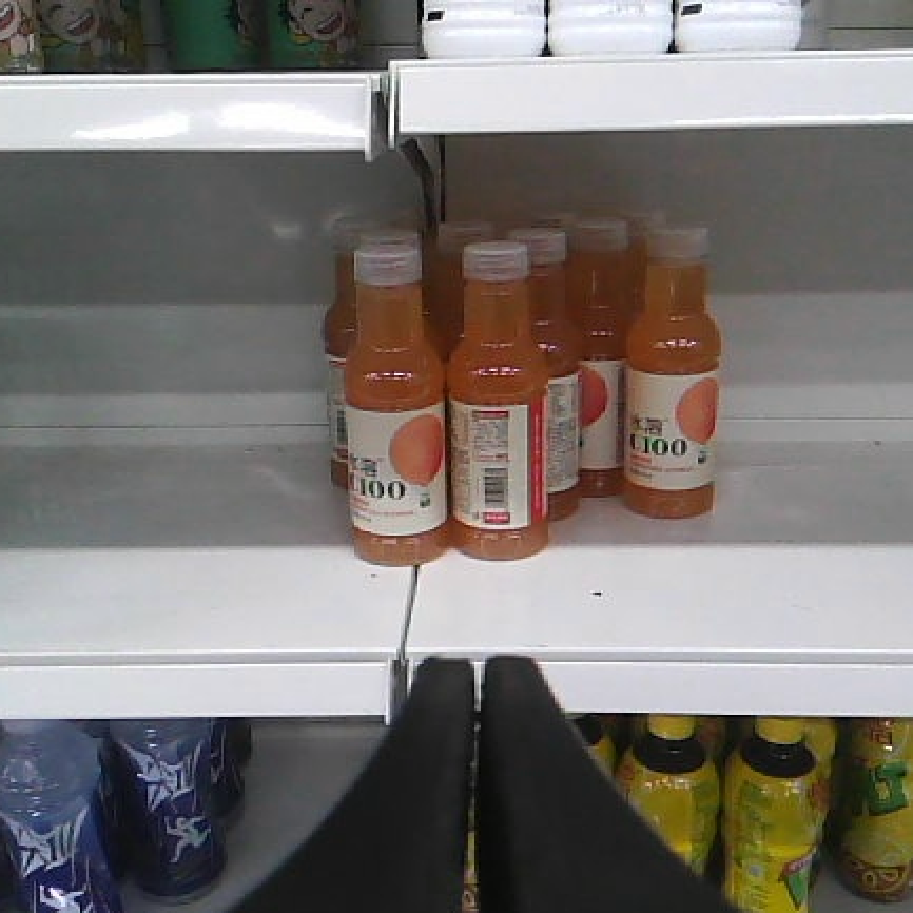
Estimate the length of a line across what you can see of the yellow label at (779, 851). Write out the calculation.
True size ≈ 5.5 cm
Edge pixels: (726, 851), (812, 851)
Size in the image = 812 - 726 = 86 px
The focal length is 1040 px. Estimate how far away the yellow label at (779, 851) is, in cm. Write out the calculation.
Distance = focal length * true size / size in the image = 1040 * 5.5 / 86 = 66.5 cm
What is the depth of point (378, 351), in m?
0.626
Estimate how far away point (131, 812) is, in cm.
76.9
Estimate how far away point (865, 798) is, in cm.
75.8
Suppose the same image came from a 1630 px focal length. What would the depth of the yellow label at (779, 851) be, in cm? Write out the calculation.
Distance = focal length * true size / size in the image = 1630 * 5.5 / 86 = 104.2 cm
